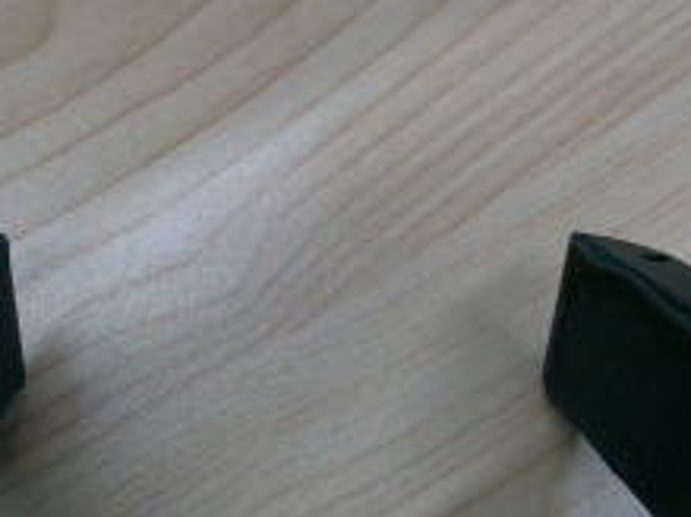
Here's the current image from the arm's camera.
the spot at pixel (380, 360) range from camera: 0.11m
distance to the spot at pixel (484, 67) minus distance to the spot at pixel (288, 215): 0.02m
the spot at pixel (531, 149) compared to the spot at pixel (212, 332), nearer: the spot at pixel (212, 332)
lens-to-spot at pixel (408, 471) distance: 0.10m
Distance (the spot at pixel (288, 215), the spot at pixel (531, 149)): 0.05m
range to the spot at pixel (638, 360): 0.08m
